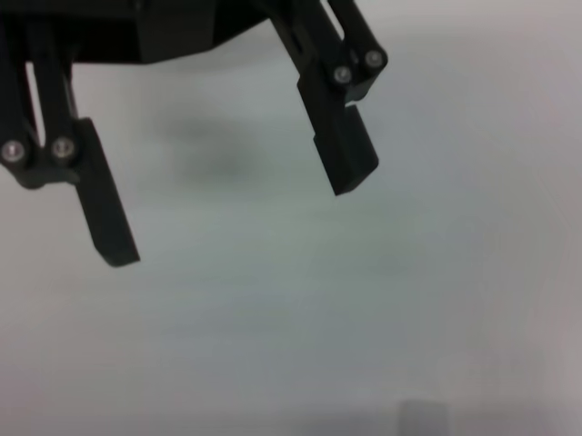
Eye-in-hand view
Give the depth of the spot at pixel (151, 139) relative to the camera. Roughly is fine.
About 0.26 metres
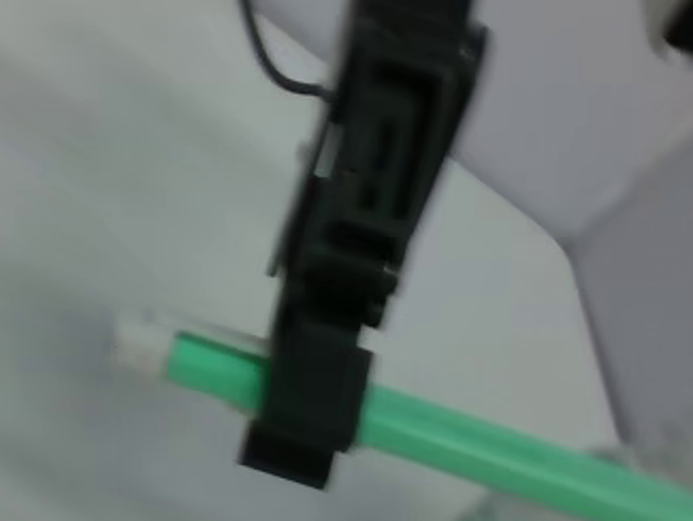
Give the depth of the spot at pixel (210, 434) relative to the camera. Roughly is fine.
About 0.49 metres
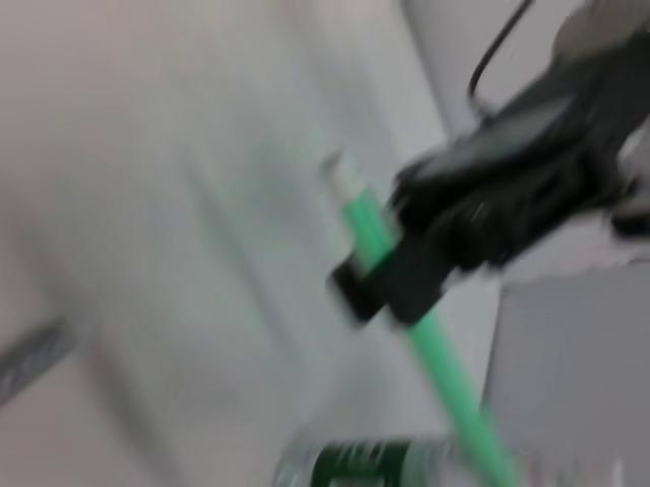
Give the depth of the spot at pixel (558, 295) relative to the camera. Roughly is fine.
About 0.76 metres
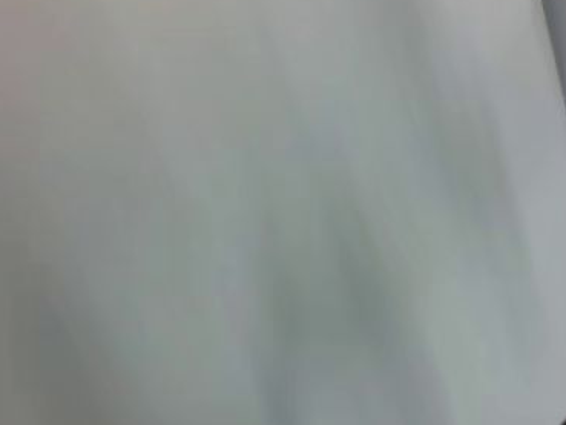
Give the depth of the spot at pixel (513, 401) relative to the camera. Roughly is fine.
About 0.52 metres
